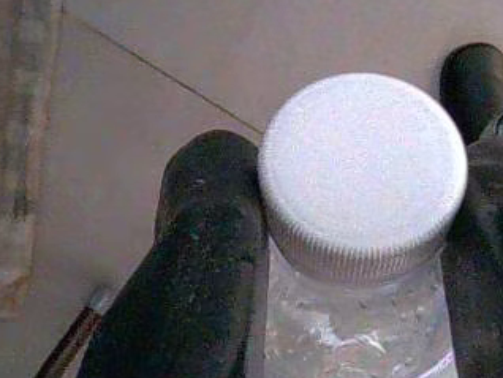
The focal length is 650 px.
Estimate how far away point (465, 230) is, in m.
0.08
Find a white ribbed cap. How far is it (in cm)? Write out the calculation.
Location: (361, 157)
Edges: (363, 75), (363, 283)
Size in the image = 283 − 75 = 208 px
Actual size ≈ 2.8 cm
Distance = focal length × actual size / size in the image = 650 × 2.8 / 208 = 8.7 cm
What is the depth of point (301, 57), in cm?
65.0
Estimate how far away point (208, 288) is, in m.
0.06
